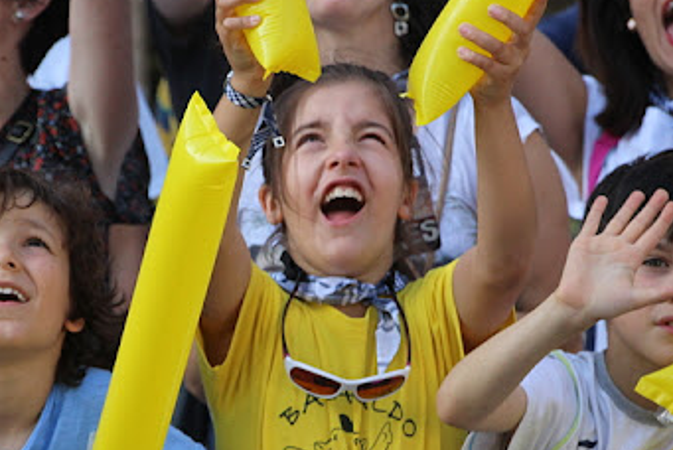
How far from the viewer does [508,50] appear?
4063 millimetres

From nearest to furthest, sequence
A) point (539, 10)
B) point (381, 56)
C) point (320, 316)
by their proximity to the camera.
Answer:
point (539, 10) < point (320, 316) < point (381, 56)

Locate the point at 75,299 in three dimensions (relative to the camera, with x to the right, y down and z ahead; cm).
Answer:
(-38, 11, 484)

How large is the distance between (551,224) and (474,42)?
5.51ft

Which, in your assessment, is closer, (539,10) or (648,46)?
(539,10)

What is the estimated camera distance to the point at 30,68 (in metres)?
6.25

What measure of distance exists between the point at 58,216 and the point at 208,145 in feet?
4.45

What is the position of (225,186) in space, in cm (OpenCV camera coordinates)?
(-12, -4, 350)

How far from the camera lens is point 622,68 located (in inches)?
244

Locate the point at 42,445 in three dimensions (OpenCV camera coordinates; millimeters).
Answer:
(-404, 302, 4603)

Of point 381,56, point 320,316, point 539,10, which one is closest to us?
point 539,10

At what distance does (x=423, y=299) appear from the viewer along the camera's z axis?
194 inches

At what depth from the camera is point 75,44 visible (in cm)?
584

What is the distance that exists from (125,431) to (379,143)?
1.32m

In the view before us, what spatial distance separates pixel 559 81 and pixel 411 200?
1.09 metres

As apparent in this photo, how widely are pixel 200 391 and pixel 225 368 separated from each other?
754mm

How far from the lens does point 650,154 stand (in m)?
5.59

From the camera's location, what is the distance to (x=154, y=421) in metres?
3.76

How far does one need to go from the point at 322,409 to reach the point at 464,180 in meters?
0.96

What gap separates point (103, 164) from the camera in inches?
231

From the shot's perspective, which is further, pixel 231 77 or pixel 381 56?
pixel 381 56

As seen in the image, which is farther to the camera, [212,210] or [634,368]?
[634,368]

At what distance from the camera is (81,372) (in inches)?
189
